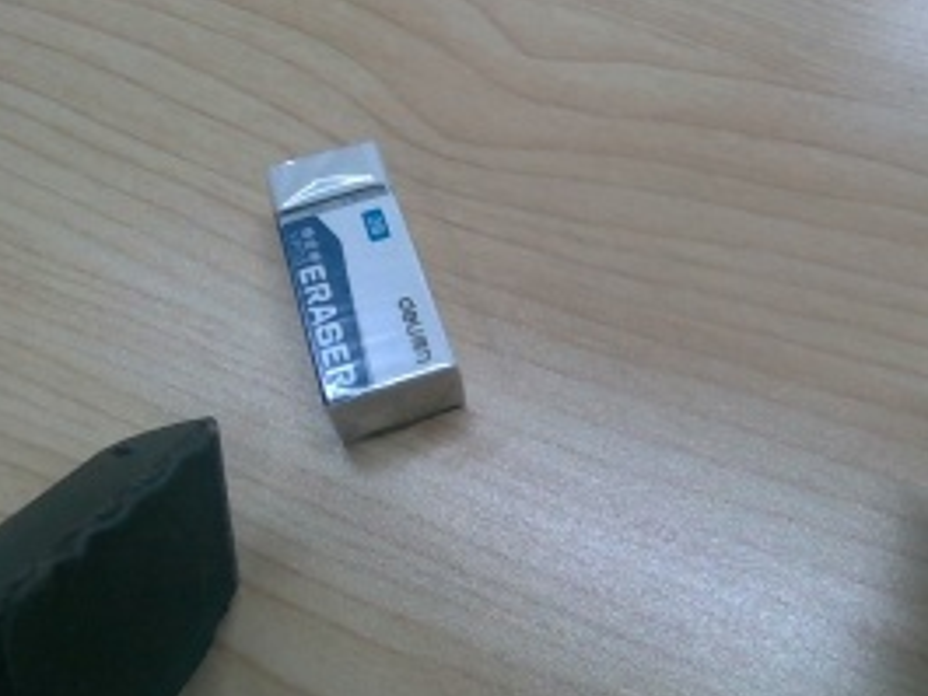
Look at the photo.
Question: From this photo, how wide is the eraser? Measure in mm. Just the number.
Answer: 17

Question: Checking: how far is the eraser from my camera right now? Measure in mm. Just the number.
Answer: 103

